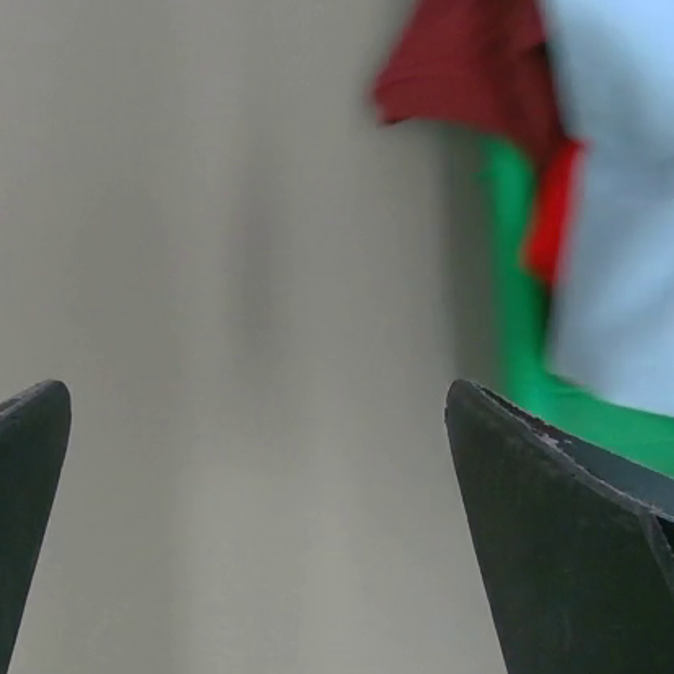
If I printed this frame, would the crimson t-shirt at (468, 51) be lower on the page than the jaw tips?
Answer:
No.
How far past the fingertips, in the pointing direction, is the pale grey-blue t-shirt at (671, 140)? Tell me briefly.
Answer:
Estimated 3.8 inches.
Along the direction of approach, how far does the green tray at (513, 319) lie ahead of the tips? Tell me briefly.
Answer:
Approximately 3.6 inches.
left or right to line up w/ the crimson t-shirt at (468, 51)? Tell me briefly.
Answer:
Right, no doubt.
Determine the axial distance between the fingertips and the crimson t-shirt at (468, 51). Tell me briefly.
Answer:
7.2 inches from the fingertips.
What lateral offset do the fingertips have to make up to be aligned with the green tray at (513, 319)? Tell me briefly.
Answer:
Close to 4.2 inches right.
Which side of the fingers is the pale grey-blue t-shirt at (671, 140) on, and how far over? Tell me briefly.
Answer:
Best guess: 5.4 inches right.
